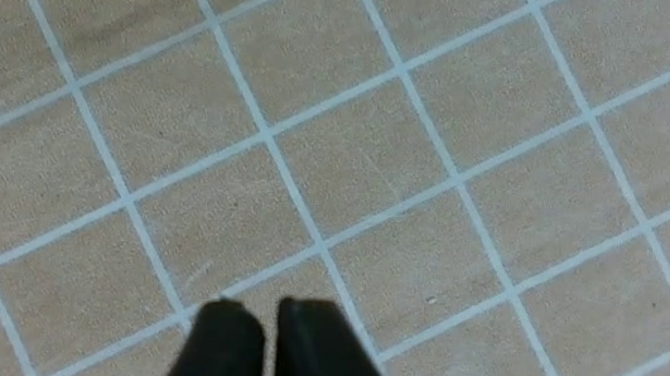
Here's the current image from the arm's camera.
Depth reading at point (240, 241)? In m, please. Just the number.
0.350
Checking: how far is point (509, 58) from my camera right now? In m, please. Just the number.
0.366
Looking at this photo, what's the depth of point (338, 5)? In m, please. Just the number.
0.358
